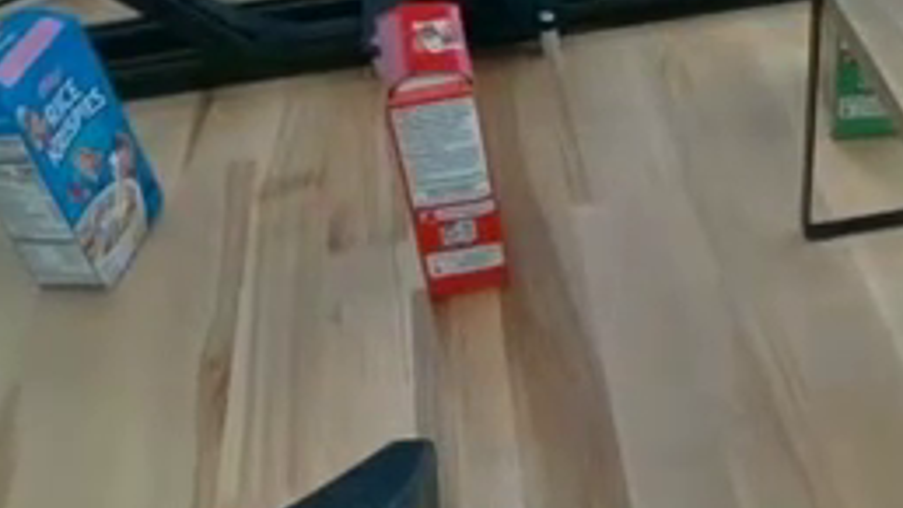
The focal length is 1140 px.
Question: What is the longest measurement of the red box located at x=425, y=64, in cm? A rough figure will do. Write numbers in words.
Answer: fourteen centimetres

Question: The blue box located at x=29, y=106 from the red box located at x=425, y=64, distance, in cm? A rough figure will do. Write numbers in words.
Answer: twenty centimetres

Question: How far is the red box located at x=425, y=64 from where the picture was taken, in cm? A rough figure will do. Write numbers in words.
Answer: fifty centimetres

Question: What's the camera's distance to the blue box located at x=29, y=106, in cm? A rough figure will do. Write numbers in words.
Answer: fifty-three centimetres

